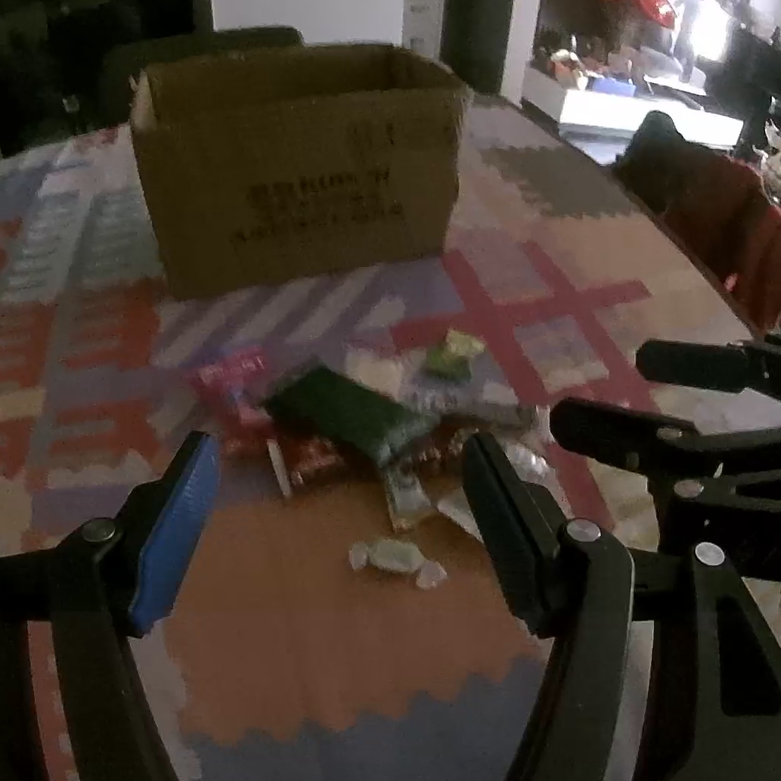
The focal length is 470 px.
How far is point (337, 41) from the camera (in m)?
1.28
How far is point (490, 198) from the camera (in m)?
0.47
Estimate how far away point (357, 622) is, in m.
0.20
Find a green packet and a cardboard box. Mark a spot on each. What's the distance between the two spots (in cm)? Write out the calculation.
Green packet: at (322, 399), depth ~ 26.5 cm
Cardboard box: at (297, 160), depth ~ 29.0 cm
Gap in the image plane ~ 15.1 cm
Depth gap = 29.0 - 26.5 = 2.5 cm
Distance = sqrt(gap in the image plane**2 + depth gap**2) = sqrt(15.1**2 + 2.5**2) = 15.3 cm
